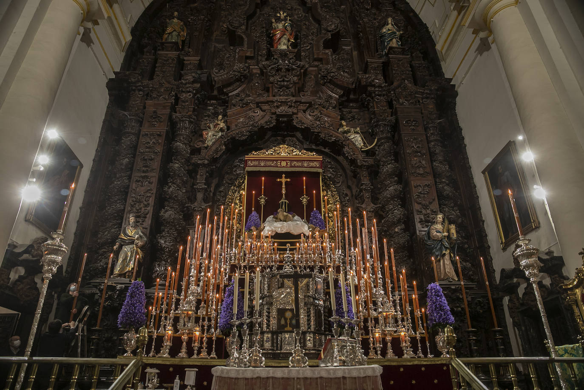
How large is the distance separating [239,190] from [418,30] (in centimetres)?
895

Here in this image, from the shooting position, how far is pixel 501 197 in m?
9.62

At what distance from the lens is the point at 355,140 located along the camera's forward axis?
38.9 feet

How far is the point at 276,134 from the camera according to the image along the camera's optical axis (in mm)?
12477

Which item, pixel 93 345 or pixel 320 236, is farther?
pixel 320 236

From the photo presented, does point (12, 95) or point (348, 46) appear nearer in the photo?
point (12, 95)

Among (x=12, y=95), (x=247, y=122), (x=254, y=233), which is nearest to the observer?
(x=12, y=95)

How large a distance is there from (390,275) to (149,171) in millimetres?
6834

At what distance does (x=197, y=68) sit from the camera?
12781mm

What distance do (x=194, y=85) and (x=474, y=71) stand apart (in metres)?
8.45

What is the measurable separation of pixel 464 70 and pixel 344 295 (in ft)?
31.5

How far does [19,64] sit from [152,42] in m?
7.33

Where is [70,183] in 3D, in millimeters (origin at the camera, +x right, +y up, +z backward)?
(-5344, 282, -9484)

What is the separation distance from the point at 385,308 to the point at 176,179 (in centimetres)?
659

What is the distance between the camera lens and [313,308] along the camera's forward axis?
695 cm

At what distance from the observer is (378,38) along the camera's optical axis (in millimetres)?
14039

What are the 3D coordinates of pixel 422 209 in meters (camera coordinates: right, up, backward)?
(3.32, -0.36, -9.98)

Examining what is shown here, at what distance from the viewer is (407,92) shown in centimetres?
1199

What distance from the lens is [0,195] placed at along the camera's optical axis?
228 inches

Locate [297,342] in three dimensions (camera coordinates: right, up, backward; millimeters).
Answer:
(71, -1831, -4867)

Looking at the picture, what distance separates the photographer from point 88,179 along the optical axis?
10352 mm

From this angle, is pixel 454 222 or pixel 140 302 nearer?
pixel 140 302

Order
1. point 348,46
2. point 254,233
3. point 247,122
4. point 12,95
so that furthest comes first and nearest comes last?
point 348,46 → point 247,122 → point 254,233 → point 12,95
